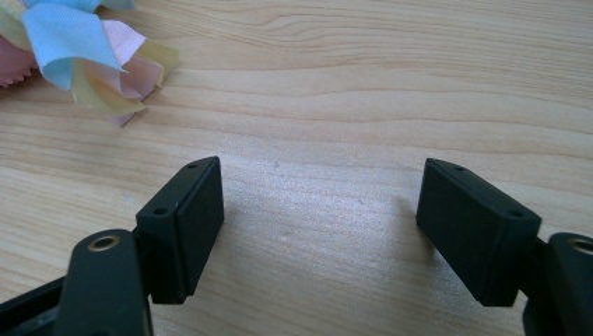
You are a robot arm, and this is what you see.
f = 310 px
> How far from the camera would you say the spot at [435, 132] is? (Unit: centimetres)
12.1 centimetres
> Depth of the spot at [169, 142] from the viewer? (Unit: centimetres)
11.9 centimetres
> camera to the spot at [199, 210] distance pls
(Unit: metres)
0.073 metres
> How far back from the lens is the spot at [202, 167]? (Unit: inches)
3.2 inches
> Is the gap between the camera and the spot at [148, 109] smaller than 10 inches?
yep
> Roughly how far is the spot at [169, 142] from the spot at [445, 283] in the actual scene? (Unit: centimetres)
10.9 centimetres
